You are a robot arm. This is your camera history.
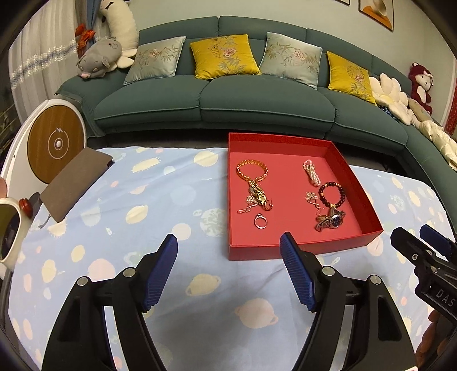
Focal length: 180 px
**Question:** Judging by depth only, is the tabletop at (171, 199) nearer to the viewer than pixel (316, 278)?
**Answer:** No.

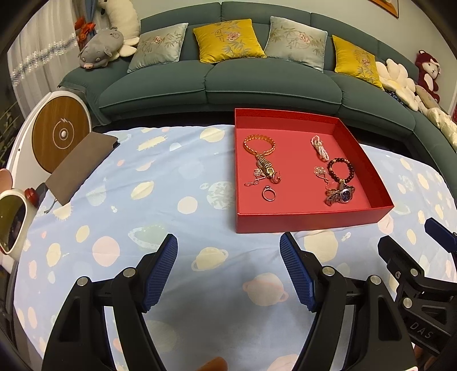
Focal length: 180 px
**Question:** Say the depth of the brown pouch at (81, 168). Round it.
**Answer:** 12 in.

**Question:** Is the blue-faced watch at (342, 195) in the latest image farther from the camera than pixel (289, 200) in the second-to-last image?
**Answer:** No.

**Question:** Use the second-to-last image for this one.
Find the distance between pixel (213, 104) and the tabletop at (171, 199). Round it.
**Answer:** 26 in.

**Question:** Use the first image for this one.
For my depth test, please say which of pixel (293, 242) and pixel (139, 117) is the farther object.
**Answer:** Pixel (139, 117).

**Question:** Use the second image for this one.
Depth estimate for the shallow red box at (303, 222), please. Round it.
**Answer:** 8 in.

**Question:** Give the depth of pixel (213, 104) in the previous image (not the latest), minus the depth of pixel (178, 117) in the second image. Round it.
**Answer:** -12 in.

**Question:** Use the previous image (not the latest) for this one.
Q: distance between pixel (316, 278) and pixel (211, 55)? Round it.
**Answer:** 49 in.

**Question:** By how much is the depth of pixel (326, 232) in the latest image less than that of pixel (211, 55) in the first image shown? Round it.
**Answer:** 27 in.

